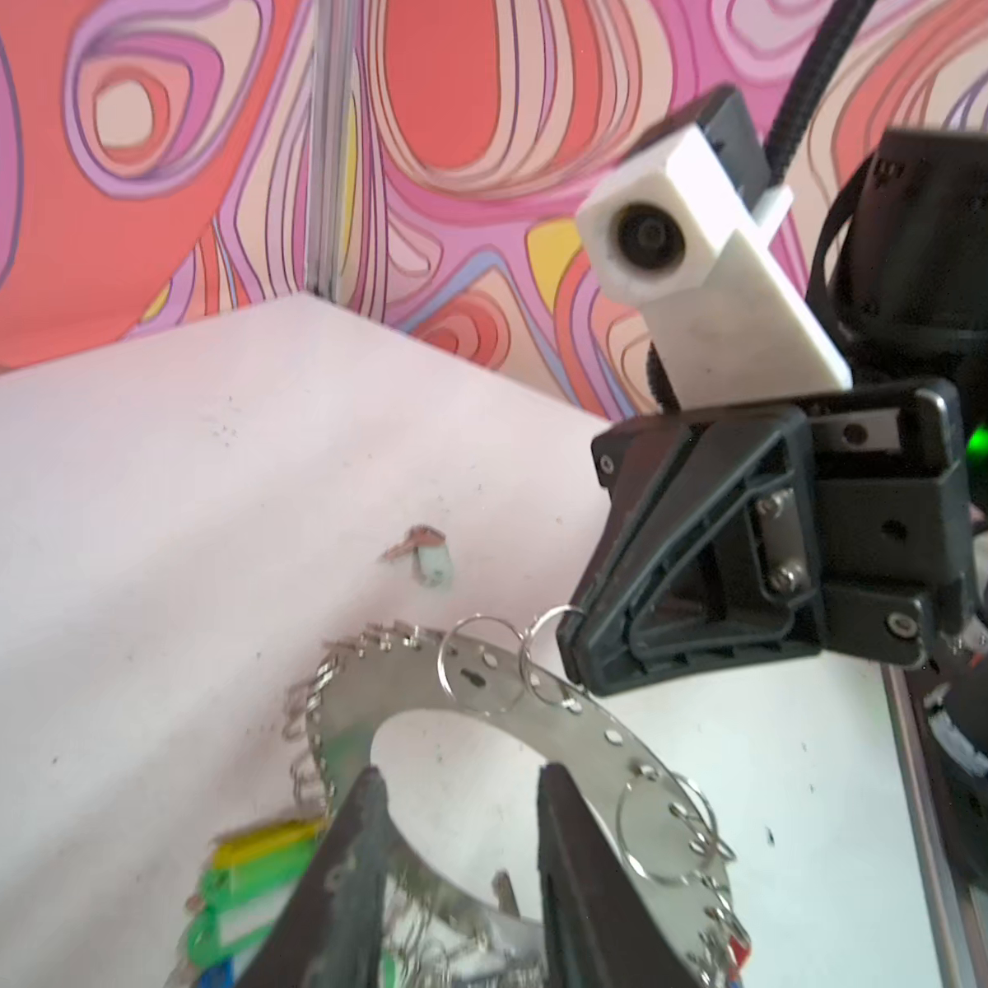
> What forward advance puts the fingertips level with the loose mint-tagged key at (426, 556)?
0.265 m from the fingertips.
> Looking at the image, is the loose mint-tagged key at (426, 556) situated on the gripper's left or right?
Left, judging by the image.
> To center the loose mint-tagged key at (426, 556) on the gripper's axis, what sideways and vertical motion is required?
It's 0.025 m to the left and 0.130 m down in the gripper's frame.
